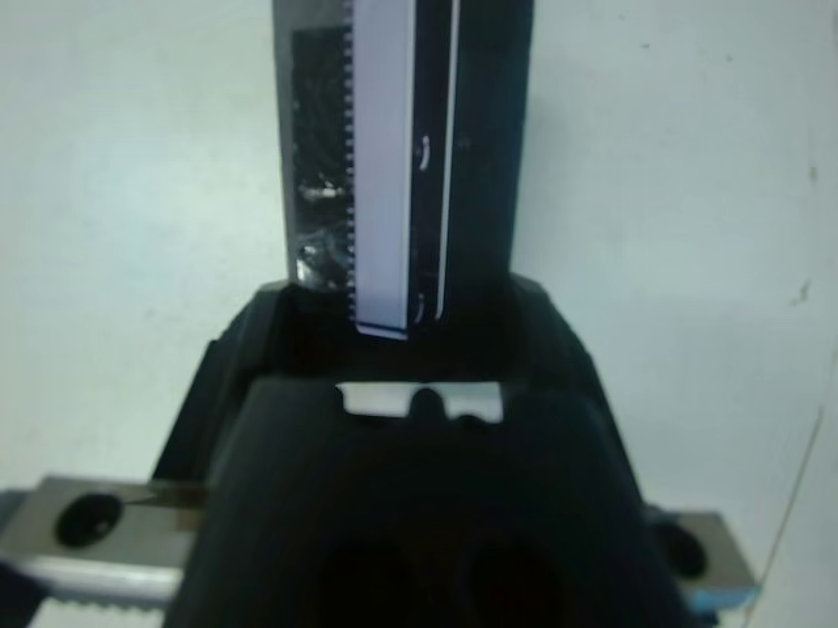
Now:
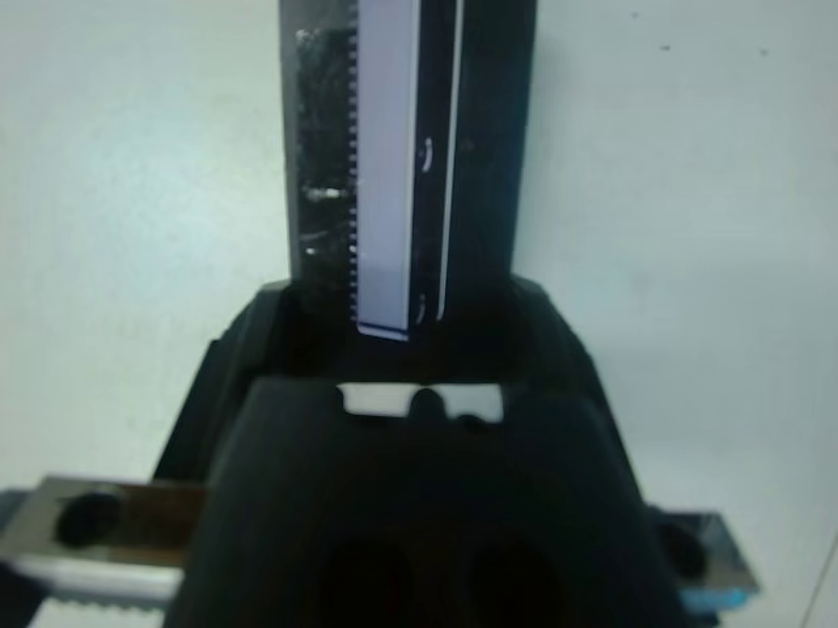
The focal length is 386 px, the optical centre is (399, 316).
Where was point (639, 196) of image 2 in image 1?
[615, 151]
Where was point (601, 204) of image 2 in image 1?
[583, 153]
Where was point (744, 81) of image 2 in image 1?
[708, 69]
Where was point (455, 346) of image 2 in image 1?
moved
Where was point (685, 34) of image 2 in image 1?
[662, 27]
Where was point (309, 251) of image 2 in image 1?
moved
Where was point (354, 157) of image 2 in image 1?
moved
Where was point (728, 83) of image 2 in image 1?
[695, 69]
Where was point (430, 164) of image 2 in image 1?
moved
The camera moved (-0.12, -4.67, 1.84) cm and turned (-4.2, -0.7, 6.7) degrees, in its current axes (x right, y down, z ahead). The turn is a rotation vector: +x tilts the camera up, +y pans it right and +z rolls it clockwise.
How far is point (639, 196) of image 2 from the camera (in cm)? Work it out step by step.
Same point in image 1: (615, 151)
Lens distortion: small
Corrected for the turn = (615, 151) rotated by (4.2, 0.7, -6.7) degrees = (606, 89)
Parallax in y = 89 - 196 = -107 px
Pixels from centre = 89 - 316 = -227 px
Depth = (focal length * move down - pixels from centre * move ahead) / parallax = (386 * (-4.67) - (-227) * 1.84) / (-107) = (-1802.62 - (-417.68)) / (-107) = -1384.94 / (-107) = 12.9 cm
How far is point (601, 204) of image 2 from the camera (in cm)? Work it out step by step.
Same point in image 1: (583, 153)
Lens distortion: small
Corrected for the turn = (583, 153) rotated by (4.2, 0.7, -6.7) degrees = (573, 96)
Parallax in y = 96 - 204 = -108 px
Pixels from centre = 96 - 316 = -220 px
Depth = (focal length * move down - pixels from centre * move ahead) / parallax = (386 * (-4.67) - (-220) * 1.84) / (-108) = (-1802.62 - (-404.8)) / (-108) = -1397.82 / (-108) = 12.9 cm
